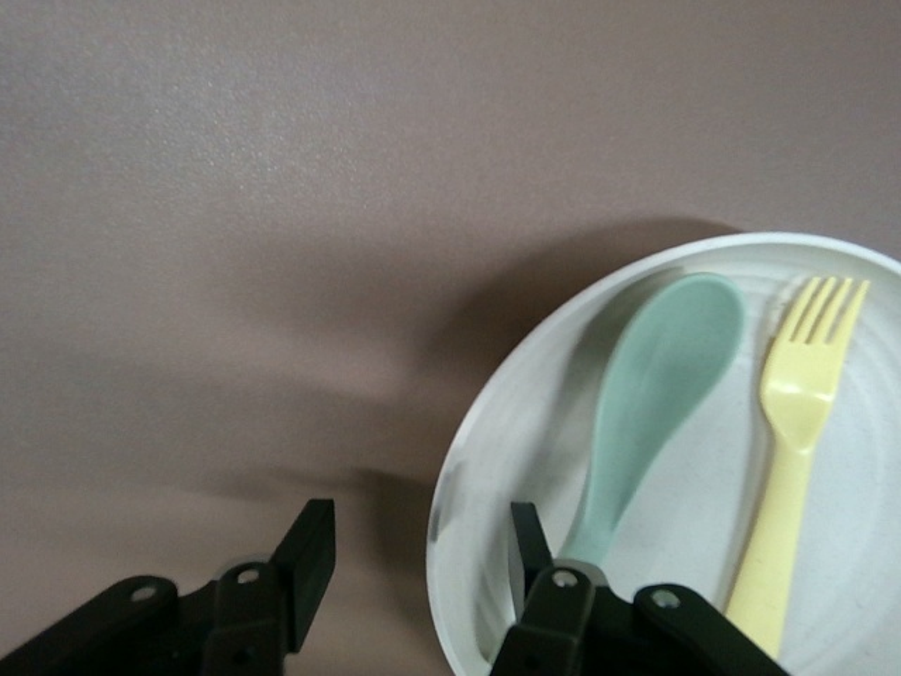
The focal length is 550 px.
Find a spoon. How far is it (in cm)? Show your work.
Pixel: (655, 382)
Edges: (583, 491), (721, 279)
Span in the image = sqrt((721 - 583)**2 + (491 - 279)**2) = 253 px
Real span ~ 7.8 cm
Distance from the camera = focal length * real span / span in the image = 550 * 7.8 / 253 = 17.0 cm
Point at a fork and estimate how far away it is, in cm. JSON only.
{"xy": [797, 449], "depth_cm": 18.9}
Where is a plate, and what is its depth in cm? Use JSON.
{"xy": [473, 458], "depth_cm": 17.6}
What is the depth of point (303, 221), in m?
0.165
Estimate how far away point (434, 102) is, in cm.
16.2
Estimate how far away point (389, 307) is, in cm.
17.4
